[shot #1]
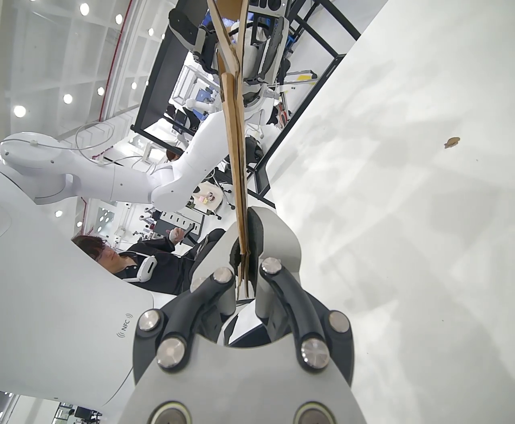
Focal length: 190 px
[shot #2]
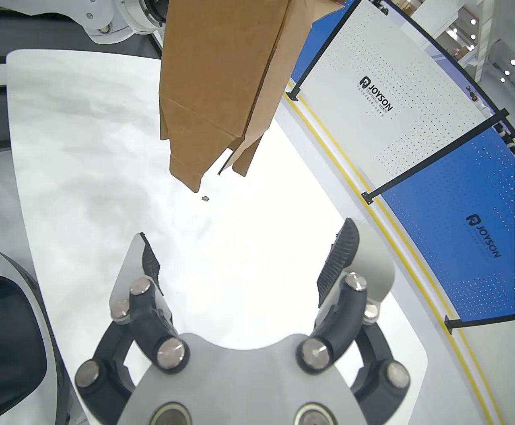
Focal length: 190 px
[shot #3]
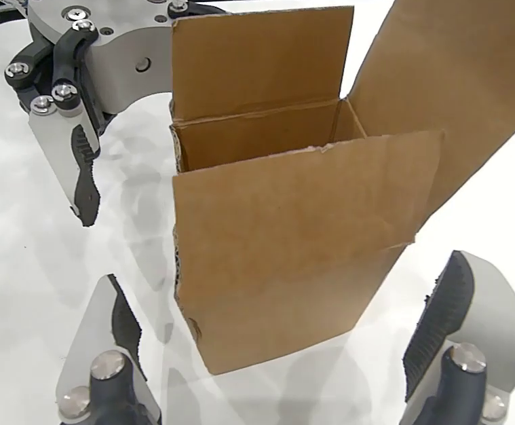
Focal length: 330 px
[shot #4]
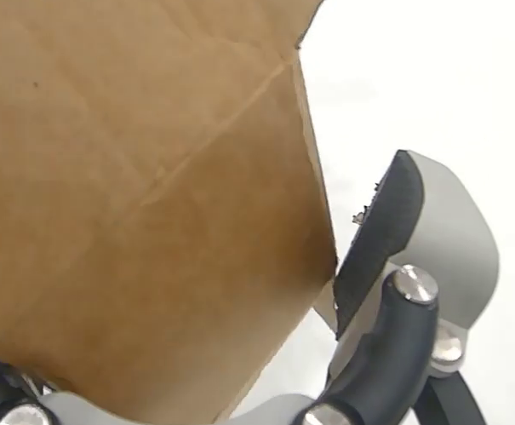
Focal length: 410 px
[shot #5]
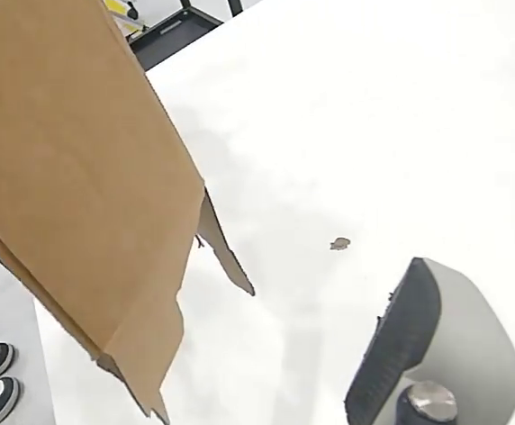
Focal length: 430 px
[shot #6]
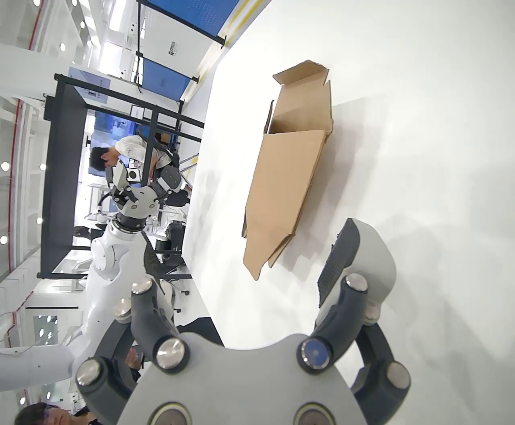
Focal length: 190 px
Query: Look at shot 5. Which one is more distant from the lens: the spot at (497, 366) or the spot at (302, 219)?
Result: The spot at (302, 219)
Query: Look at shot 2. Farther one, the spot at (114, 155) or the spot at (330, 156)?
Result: The spot at (330, 156)
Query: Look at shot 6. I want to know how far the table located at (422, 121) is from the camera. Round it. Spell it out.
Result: Four inches
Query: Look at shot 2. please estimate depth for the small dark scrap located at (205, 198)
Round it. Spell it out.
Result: Fifteen inches
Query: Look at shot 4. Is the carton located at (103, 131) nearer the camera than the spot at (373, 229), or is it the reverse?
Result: The carton located at (103, 131)
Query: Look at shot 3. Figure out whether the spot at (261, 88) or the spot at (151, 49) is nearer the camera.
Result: The spot at (261, 88)
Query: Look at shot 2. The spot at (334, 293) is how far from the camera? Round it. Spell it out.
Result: Three inches
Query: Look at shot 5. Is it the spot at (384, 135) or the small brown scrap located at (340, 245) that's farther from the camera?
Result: The spot at (384, 135)
